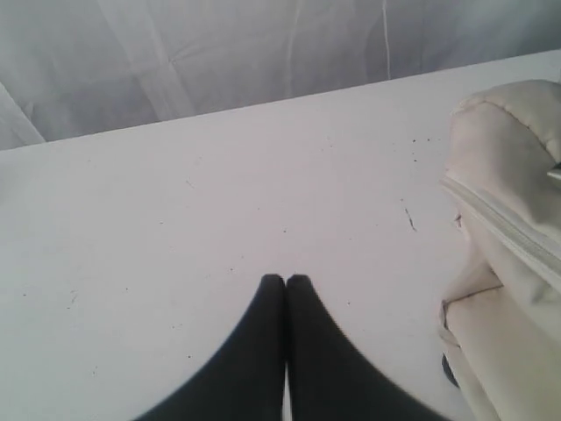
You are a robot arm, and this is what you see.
Q1. Does the zip lie on the left-hand or right-hand side of the gripper?
[A] left [B] right
A1. [B] right

Q2. How far forward must the end effector still travel before its fingertips draw even with the zip?
[A] 0.038 m [B] 0.065 m
A2. [B] 0.065 m

